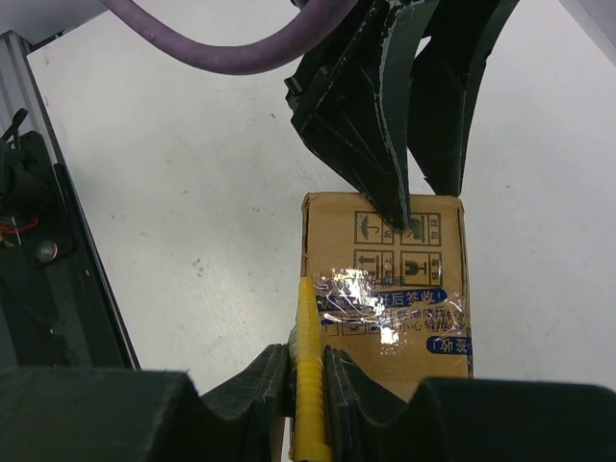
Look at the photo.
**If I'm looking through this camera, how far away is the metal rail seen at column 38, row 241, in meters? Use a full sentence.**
Along the camera's viewing axis, the metal rail seen at column 38, row 241 is 0.495 meters out.

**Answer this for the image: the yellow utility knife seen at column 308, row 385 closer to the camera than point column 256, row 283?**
Yes.

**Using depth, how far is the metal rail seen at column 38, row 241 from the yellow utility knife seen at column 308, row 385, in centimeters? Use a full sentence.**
The yellow utility knife seen at column 308, row 385 lies at a distance from the metal rail seen at column 38, row 241 of about 52.2 centimeters.

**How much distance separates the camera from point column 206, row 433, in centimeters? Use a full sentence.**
From the viewpoint of this photo, point column 206, row 433 is 4.7 centimeters away.

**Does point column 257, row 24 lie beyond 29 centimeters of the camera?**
Yes.

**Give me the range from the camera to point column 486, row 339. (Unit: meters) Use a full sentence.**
The estimated depth of point column 486, row 339 from the camera is 0.422 meters.

